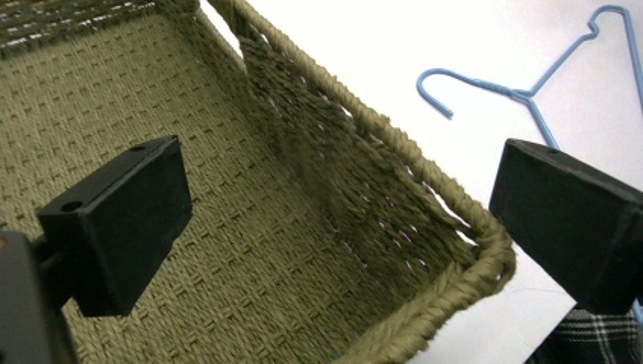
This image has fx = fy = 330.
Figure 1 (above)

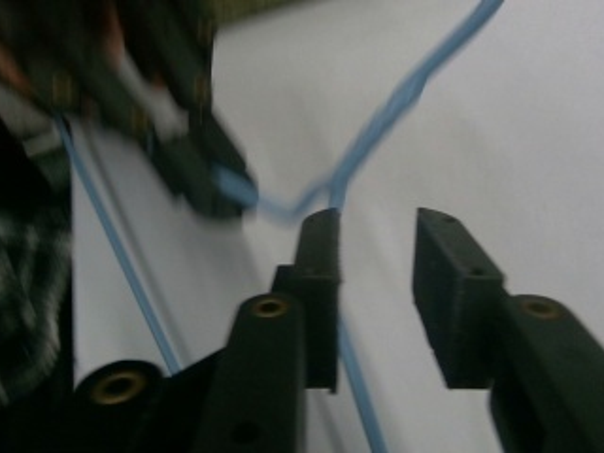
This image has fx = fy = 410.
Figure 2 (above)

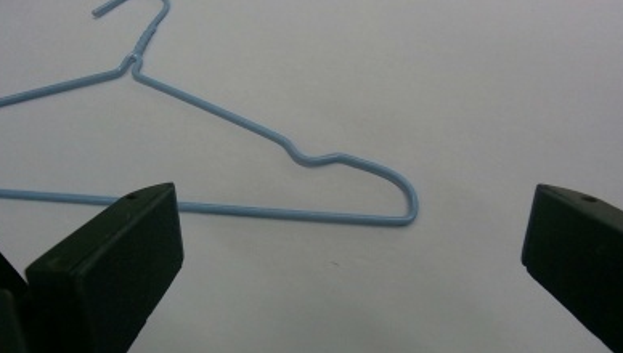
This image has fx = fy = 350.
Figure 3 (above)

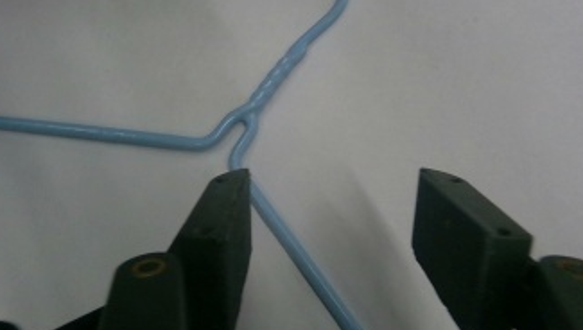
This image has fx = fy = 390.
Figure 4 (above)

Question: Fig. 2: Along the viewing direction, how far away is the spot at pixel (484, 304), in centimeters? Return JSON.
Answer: {"answer_cm": 7.1}

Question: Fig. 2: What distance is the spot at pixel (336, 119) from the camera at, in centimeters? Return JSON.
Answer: {"answer_cm": 23.6}

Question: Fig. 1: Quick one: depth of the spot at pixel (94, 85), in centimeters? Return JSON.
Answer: {"answer_cm": 27.6}

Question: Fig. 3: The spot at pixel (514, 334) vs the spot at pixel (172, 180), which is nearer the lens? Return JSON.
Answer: {"answer": "spot at pixel (514, 334)"}

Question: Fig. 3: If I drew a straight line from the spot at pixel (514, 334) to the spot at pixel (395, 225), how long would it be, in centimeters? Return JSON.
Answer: {"answer_cm": 7.5}

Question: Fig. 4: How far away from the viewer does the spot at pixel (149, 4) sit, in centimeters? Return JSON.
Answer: {"answer_cm": 16.2}

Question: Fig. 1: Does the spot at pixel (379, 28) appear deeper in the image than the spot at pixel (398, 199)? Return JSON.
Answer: {"answer": true}

